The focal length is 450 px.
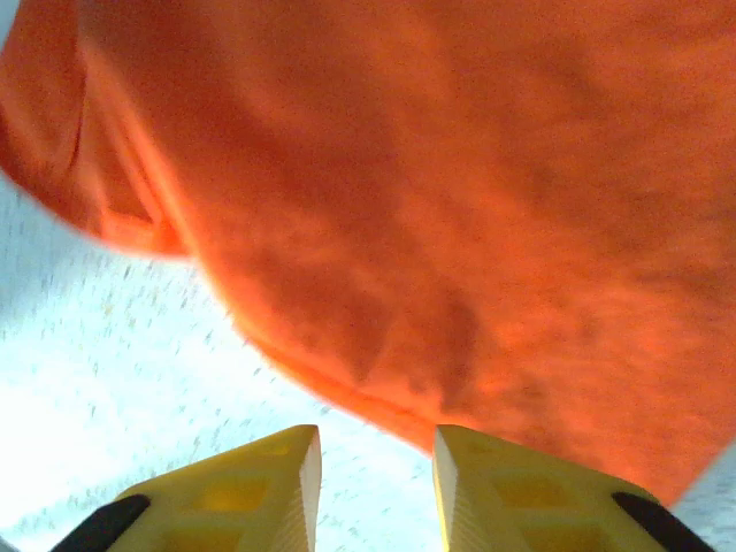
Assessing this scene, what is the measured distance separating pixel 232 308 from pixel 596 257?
0.527ft

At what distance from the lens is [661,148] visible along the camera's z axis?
0.598ft

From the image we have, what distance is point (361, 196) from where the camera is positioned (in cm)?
20.1

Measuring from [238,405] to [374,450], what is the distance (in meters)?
0.07

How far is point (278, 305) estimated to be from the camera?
20.4 centimetres

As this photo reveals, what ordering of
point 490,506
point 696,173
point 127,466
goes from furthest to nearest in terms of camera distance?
point 127,466
point 696,173
point 490,506

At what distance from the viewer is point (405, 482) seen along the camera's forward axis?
8.68 inches

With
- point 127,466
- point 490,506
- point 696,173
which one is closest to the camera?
point 490,506

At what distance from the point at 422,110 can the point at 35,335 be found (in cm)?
23.8

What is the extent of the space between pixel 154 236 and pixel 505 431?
190 mm

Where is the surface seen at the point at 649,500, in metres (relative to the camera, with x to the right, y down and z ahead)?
(0.038, 0.030, 0.061)

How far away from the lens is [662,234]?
7.32 inches

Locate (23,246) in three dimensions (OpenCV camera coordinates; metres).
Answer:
(-0.187, -0.018, 0.241)

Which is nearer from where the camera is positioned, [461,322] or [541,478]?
[541,478]

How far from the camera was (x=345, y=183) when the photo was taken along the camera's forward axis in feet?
0.66

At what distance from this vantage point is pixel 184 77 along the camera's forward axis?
186 mm

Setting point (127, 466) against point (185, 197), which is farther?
point (127, 466)

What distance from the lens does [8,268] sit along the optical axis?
24.4 centimetres

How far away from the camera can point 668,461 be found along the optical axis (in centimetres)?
19.5

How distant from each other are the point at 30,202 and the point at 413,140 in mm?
205

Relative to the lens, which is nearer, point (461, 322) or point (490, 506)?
point (490, 506)

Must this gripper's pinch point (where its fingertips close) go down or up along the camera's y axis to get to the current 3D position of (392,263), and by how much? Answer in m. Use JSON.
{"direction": "up", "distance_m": 0.042}

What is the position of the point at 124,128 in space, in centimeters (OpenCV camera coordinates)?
(-10.5, -6.6, 19.2)

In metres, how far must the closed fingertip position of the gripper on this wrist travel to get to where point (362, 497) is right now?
0.15

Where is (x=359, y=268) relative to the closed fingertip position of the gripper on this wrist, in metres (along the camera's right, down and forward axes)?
(-0.006, -0.040, 0.112)

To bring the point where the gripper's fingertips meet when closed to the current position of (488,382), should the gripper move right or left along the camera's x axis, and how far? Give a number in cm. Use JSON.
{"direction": "right", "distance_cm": 5.2}

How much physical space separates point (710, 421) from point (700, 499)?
0.126 ft
